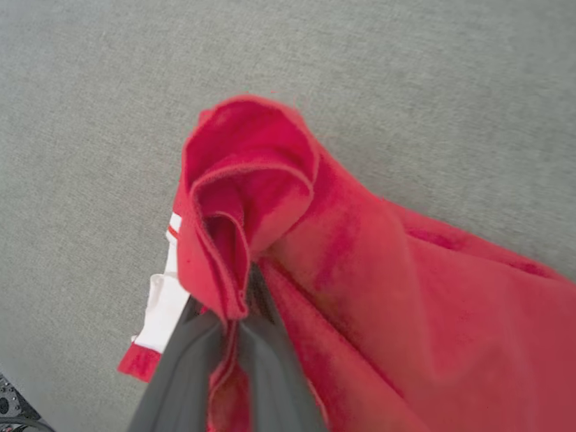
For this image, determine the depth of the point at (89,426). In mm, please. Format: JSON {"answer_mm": 215}
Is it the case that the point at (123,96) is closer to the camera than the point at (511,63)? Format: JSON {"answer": false}
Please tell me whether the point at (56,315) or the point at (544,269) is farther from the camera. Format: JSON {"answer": "point at (56,315)"}
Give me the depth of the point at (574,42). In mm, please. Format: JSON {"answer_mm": 198}
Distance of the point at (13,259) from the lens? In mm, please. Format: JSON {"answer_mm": 242}
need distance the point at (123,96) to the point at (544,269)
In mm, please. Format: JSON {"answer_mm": 266}
